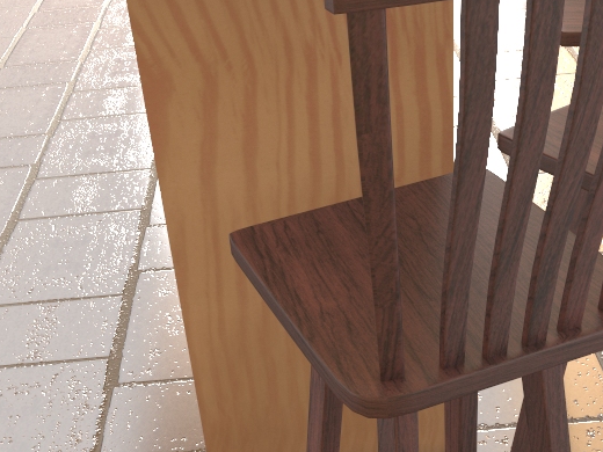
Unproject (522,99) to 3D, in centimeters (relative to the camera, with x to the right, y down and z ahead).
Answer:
(19, -11, 88)

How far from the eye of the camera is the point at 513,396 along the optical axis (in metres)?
2.36

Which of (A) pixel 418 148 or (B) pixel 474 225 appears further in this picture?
(A) pixel 418 148

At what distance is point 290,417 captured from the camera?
2150 mm

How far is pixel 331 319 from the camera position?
118 centimetres

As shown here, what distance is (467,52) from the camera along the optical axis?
0.84 metres

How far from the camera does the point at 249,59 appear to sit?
1772 millimetres

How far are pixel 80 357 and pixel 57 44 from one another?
262 cm

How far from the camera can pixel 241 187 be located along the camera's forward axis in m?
1.89

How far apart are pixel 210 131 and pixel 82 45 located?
322 centimetres

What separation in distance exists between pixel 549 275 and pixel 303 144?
86 cm

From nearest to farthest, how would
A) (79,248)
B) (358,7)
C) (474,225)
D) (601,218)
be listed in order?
1. (358,7)
2. (474,225)
3. (601,218)
4. (79,248)

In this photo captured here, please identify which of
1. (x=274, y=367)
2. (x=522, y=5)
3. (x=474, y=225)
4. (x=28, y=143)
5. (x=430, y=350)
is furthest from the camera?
(x=522, y=5)

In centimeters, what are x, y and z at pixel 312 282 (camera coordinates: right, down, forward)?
(1, 7, 125)

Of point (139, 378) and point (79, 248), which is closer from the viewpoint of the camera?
point (139, 378)

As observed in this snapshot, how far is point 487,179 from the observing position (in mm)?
1451

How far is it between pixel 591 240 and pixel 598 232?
0.04ft

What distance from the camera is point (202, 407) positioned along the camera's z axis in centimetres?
213

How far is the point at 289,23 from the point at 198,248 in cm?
46

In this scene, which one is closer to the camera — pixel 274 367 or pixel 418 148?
pixel 418 148

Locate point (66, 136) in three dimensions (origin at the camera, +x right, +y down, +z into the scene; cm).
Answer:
(-89, -34, 393)

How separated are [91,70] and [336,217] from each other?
133 inches

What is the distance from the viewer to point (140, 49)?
176cm
